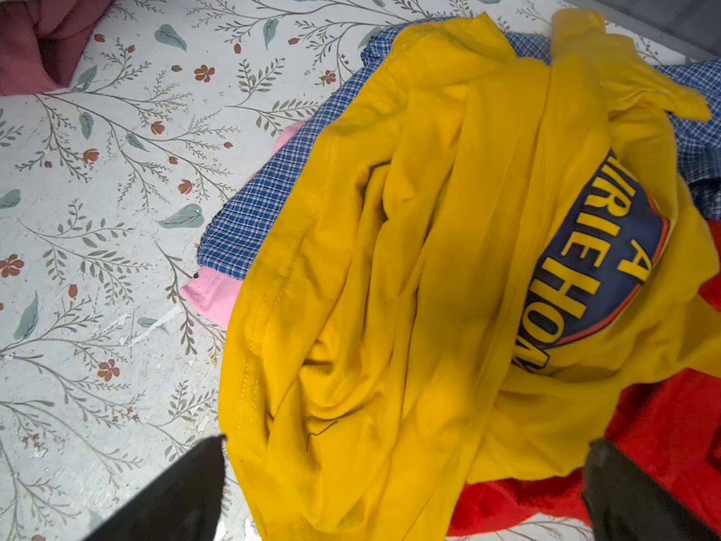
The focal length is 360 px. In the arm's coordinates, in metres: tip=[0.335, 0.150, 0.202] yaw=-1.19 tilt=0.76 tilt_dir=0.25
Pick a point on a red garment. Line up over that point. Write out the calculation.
Red garment: at (718, 438)
Spot straight below the gripper: (378, 407)
Offset right in the picture ≈ 0.214 m
Offset up in the picture ≈ -0.021 m
Picture right, in the arm's axes = (cos(yaw), sin(yaw)) = (cos(-1.19), sin(-1.19)) = (0.372, -0.928)
Picture up, in the arm's axes = (-sin(yaw), cos(yaw)) = (0.928, 0.372)
Move = offset right * picture right + offset up * picture up = 0.214 * (0.372, -0.928) + (-0.021) * (0.928, 0.372) = (0.060, -0.206) m
Goal = tip + move = (0.335, 0.150) + (0.060, -0.206) = (0.395, -0.056) m
Distance to move = sqrt(0.060^2 + (-0.206)^2) = 0.215 m
Lined up before moving (within 0.02 m)? 0.215 >= 0.02, so no
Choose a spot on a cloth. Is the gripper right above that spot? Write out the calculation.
Cloth: at (463, 176)
Spot straight below the gripper: (378, 407)
Offset right in the picture ≈ 0.041 m
Offset up in the picture ≈ 0.112 m
Picture right, in the arm's axes = (cos(yaw), sin(yaw)) = (cos(-1.19), sin(-1.19)) = (0.372, -0.928)
Picture up, in the arm's axes = (-sin(yaw), cos(yaw)) = (0.928, 0.372)
Move = offset right * picture right + offset up * picture up = 0.041 * (0.372, -0.928) + 0.112 * (0.928, 0.372) = (0.119, 0.004) m
Goal = tip + move = (0.335, 0.150) + (0.119, 0.004) = (0.454, 0.154) m
Distance to move = sqrt(0.119^2 + 0.004^2) = 0.119 m
Lined up (within 0.02 m)? 0.119 >= 0.02, so no
